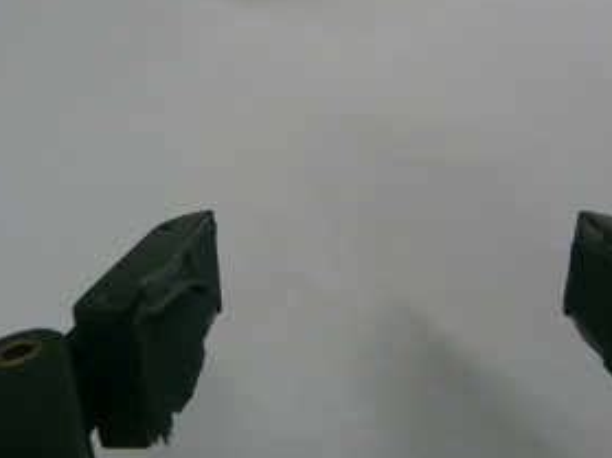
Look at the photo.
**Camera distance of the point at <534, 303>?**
14.1 centimetres

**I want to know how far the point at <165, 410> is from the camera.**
7.5 centimetres

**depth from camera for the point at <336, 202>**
16.8 centimetres

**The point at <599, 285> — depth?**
8.1 centimetres

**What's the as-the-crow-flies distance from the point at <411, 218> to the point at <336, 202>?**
2.7 centimetres

